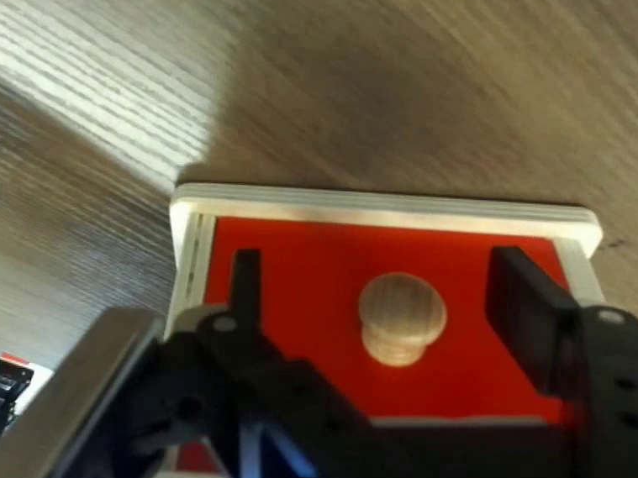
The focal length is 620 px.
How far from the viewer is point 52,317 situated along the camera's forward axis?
0.297 m

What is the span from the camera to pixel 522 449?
0.307 feet

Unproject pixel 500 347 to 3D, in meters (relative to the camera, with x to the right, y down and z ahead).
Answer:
(0.055, 0.033, 0.193)

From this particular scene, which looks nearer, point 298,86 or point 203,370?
point 203,370

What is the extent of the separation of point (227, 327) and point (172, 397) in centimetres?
1.7

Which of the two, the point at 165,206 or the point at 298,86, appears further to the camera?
the point at 165,206

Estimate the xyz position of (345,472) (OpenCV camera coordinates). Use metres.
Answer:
(0.003, 0.028, 0.076)

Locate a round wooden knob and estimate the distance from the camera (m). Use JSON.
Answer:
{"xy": [402, 314], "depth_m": 0.178}

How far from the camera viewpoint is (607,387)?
0.324ft

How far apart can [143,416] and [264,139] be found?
11.7 cm

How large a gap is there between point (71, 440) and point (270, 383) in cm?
3.0

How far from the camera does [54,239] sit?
251 millimetres

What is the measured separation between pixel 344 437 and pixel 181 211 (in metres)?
0.149

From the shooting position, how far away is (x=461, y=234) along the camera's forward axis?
222 mm

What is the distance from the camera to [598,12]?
0.560 ft

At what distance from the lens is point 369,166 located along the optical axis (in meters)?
0.216

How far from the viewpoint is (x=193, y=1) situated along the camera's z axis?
0.557 ft

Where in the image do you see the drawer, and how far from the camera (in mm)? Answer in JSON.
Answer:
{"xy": [329, 291], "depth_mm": 201}

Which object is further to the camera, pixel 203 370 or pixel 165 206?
pixel 165 206
